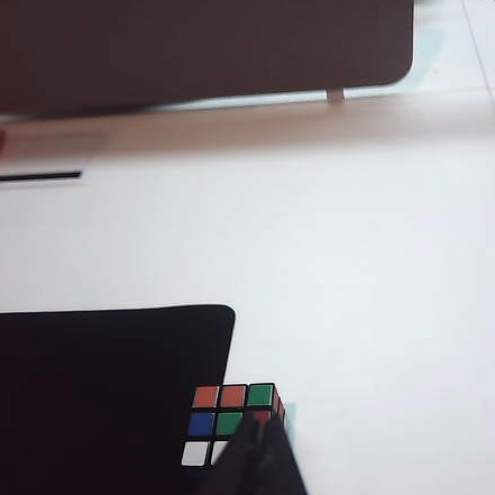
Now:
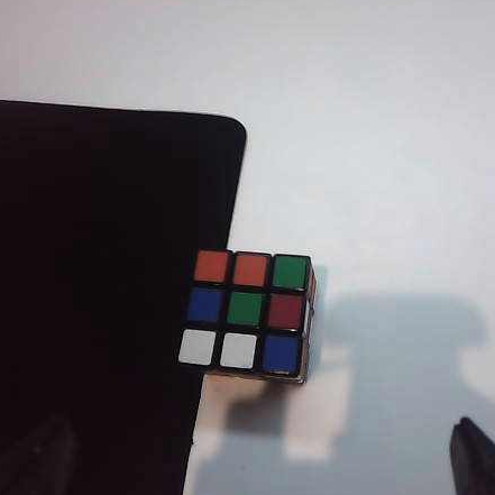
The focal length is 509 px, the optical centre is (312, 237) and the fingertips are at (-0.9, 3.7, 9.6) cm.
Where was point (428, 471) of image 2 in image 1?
out of view
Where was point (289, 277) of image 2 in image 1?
[259, 398]
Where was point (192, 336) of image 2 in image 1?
[191, 446]
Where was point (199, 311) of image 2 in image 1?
[196, 428]
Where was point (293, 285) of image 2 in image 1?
[262, 403]
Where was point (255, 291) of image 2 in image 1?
[235, 410]
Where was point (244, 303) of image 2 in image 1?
[228, 420]
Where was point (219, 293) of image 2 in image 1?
[210, 415]
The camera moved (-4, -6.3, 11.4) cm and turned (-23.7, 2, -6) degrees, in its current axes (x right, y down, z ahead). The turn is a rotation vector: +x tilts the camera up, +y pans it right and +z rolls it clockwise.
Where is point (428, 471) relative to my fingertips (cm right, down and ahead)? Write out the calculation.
In image 1: out of view, so can't triangulate
Depth ≈ 26.4 cm
Right of the camera = (x - centre x) × depth / focal length = (428 - 312) × 26.4 / 509 = 6.0 cm
Down from the camera = (y - centre y) × depth / focal length = (471 - 237) × 26.4 / 509 = 12.1 cm
From the fingertips = (right, down, depth) - fingertips = (6.0, 12.1, 26.4) - (-0.9, 3.7, 9.6) = (6.9, 8.4, 16.8) cm
Is that point where the fingertips would close? no
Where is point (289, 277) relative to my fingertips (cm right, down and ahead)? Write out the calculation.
In image 1: (259, 398)
Lens distortion: small
Without the rotation = (259, 398) rotated by (23.7, -2, 6) degrees = (238, 176)
Parallax in y = 176 - 277 = -101 px
Pixels from centre = 176 - 237 = -61 px
Depth = (focal length × move down - pixels from centre × move ahead) / parallax = (509 × (-6.3) - (-61) × 11.4) / (-101) = (-3206.7 - (-695.4)) / (-101) = -2511.3 / (-101) = 24.9 cm
Right of the camera = (x - centre x) × depth / focal length = (289 - 312) × 24.9 / 509 = -1.1 cm
Down from the camera = (y - centre y) × depth / focal length = (277 - 237) × 24.9 / 509 = 2.0 cm
From the fingertips = (right, down, depth) - fingertips = (-1.1, 2.0, 24.9) - (-0.9, 3.7, 9.6) = (-0.2, -1.7, 15.3) cm
Is that point where the fingertips would close? no
